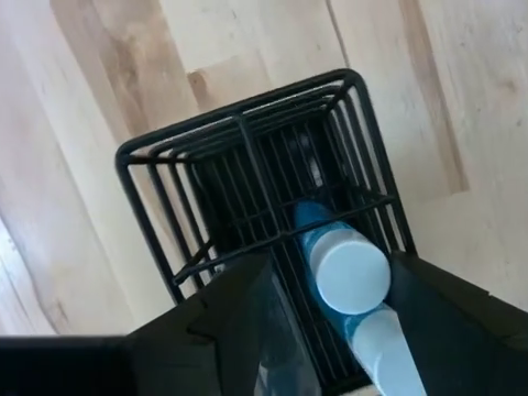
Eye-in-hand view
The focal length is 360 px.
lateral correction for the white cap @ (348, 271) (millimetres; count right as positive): +4
